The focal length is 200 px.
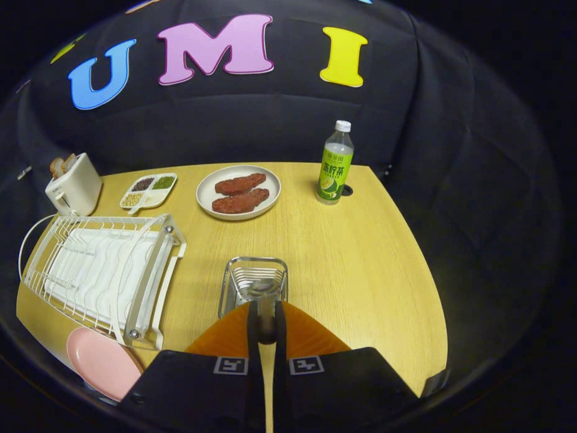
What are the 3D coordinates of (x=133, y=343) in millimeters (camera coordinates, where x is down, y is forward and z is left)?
(228, 183, 235)

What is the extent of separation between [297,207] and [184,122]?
47.2 cm

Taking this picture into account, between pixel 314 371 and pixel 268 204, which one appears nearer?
pixel 314 371

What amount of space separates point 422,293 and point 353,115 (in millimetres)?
640

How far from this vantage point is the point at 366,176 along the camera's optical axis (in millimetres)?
571

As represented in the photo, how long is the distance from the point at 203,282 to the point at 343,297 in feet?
0.761

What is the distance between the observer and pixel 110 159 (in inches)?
20.66

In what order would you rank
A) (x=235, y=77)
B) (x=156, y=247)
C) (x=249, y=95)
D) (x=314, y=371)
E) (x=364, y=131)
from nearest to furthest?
(x=314, y=371) < (x=156, y=247) < (x=235, y=77) < (x=249, y=95) < (x=364, y=131)

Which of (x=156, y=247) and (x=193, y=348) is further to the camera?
(x=156, y=247)

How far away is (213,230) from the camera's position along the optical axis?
383 mm

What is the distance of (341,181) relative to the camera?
1.361 ft

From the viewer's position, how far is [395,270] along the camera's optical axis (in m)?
0.342

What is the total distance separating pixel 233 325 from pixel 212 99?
64.2 centimetres

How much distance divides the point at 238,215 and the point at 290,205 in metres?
0.125

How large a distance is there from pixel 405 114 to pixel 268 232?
755 mm

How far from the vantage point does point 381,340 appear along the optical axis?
0.787 ft

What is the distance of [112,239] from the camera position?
315 millimetres

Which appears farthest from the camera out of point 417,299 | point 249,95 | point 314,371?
point 249,95

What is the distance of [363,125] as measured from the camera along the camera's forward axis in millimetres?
638

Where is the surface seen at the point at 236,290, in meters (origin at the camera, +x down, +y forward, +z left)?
(0.111, 0.244, 0.067)

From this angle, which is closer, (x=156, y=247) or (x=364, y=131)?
(x=156, y=247)

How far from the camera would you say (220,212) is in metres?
0.405

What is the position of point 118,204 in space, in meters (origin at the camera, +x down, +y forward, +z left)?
(-0.045, 0.416, 0.465)
